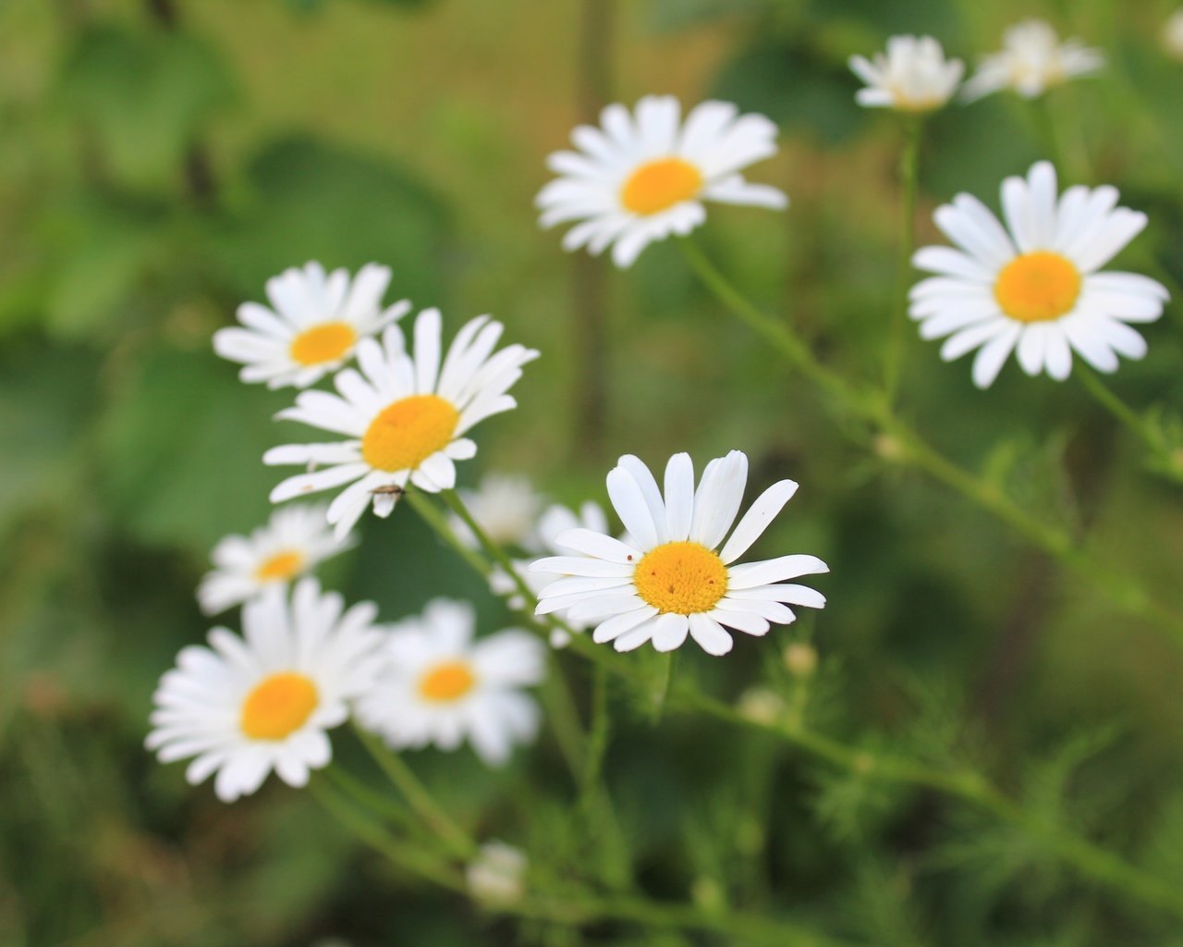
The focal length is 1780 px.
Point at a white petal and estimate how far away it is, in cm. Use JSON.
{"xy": [757, 520], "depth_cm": 22.0}
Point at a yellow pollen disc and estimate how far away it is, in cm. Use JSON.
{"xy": [409, 432], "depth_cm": 23.9}
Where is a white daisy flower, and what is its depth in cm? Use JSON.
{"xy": [678, 560], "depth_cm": 22.2}
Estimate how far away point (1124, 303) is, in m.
0.25
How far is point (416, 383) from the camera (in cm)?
25.2
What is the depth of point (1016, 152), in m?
0.36
